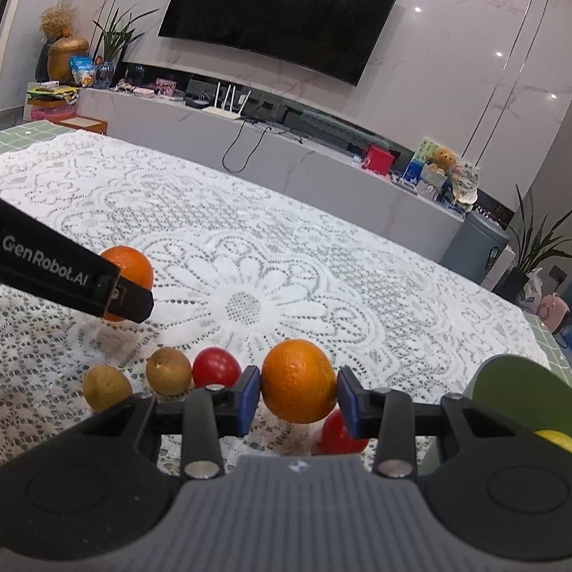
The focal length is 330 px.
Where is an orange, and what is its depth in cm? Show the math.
Position in the image: (298, 378)
Endpoints: (298, 339), (298, 423)
Size in the image = 423 − 339 = 84 px
Real size ≈ 3.8 cm
Depth = focal length × real size / size in the image = 330 × 3.8 / 84 = 14.9 cm
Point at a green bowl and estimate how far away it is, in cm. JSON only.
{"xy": [513, 386], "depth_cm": 18.8}
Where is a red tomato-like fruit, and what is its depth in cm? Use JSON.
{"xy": [212, 366], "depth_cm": 17.3}
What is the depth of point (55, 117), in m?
1.38
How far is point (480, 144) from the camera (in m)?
1.54
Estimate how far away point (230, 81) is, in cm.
157.8
